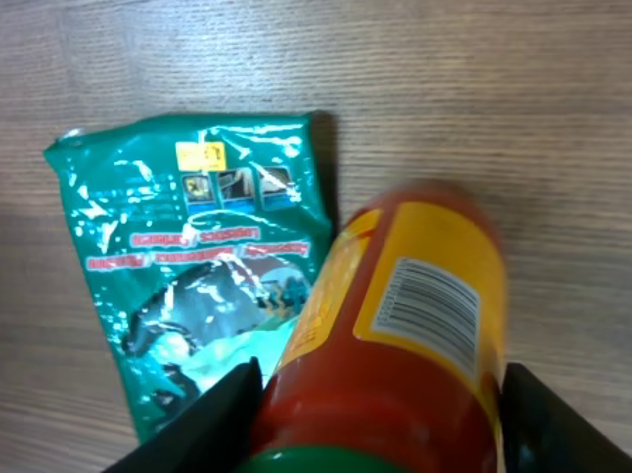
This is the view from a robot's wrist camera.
Quick one: fingertip distance to the green packet near (201, 224)?
5.5 inches
